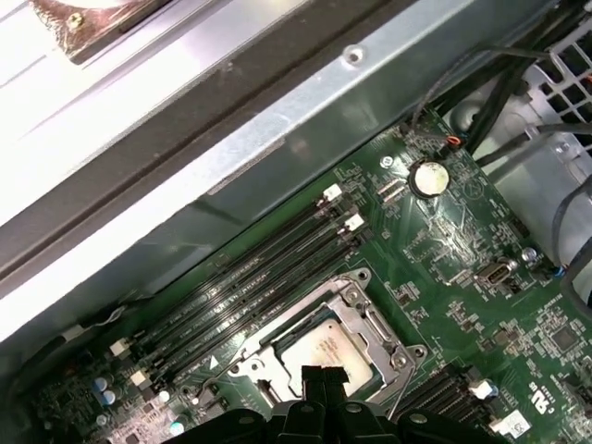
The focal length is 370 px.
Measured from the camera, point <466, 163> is 22.1 cm away.
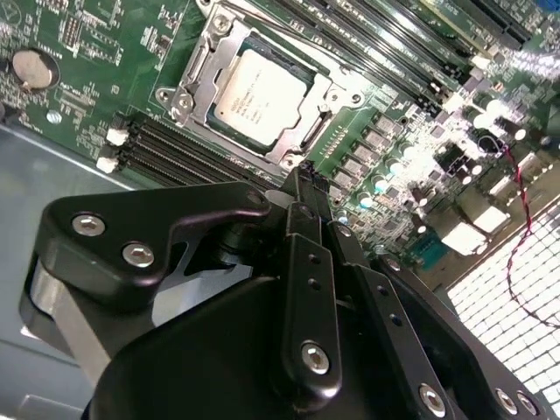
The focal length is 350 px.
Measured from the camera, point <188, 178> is 22.4 cm away.
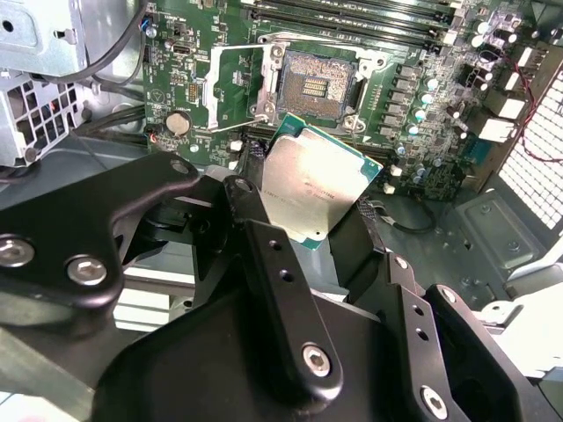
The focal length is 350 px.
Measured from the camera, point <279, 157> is 14.0 cm away.
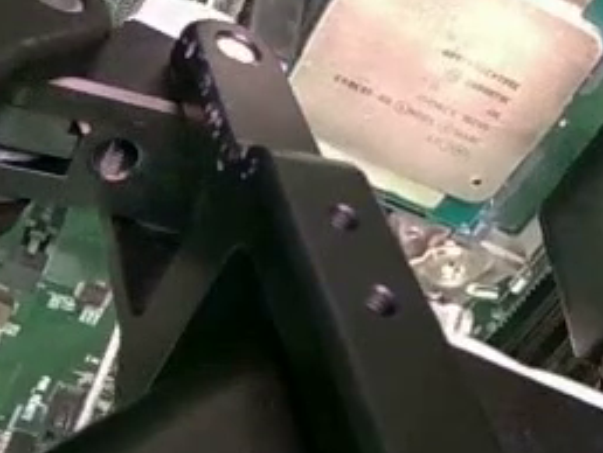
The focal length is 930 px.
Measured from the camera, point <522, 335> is 19.0 cm away.
